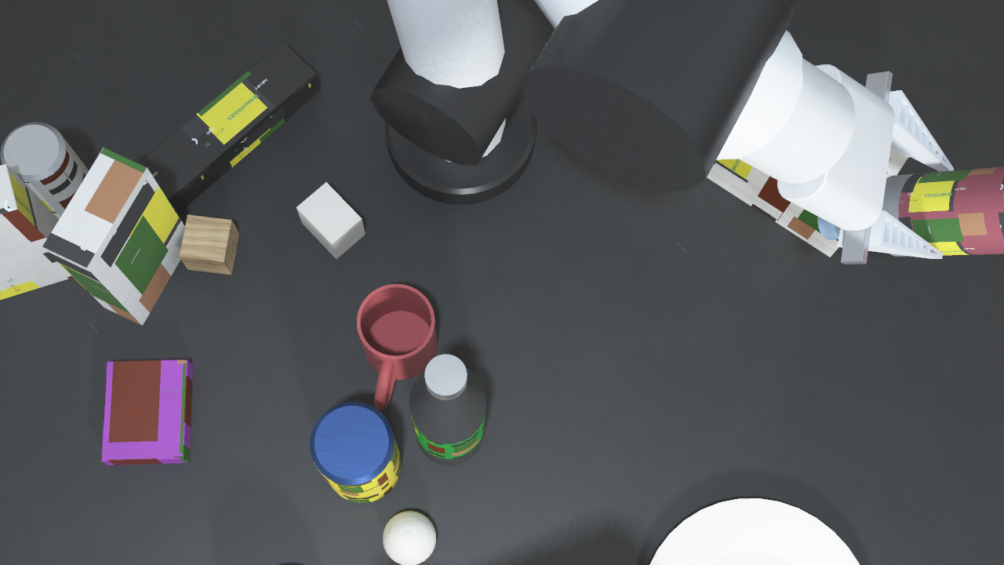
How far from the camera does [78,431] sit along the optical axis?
111.1cm

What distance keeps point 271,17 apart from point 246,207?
7.73 inches

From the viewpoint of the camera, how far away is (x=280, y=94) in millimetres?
1166

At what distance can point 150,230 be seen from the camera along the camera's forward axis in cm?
106.1

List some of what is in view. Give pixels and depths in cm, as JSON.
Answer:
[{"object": "cube", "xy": [209, 244], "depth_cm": 112.2}, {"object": "bottle", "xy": [448, 411], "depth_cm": 94.6}]

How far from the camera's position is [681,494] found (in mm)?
1109

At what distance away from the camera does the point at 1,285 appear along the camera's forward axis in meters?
1.113

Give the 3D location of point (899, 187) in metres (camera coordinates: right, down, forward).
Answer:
(0.271, -0.065, 0.867)

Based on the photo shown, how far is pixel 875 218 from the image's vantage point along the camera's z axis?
0.781 m

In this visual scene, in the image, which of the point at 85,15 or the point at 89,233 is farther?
the point at 85,15

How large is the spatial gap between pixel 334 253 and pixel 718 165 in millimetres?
358

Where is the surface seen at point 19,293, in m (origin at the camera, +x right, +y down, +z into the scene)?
(-0.435, 0.010, 1.144)

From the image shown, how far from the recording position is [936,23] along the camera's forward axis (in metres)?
1.249

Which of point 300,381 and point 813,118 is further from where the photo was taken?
point 300,381

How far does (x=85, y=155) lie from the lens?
3.891 ft

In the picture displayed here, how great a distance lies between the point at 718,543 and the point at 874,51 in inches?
19.90

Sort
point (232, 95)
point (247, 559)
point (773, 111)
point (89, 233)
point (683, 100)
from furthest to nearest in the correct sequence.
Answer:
point (232, 95) > point (247, 559) > point (89, 233) > point (773, 111) > point (683, 100)

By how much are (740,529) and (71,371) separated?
0.603 meters
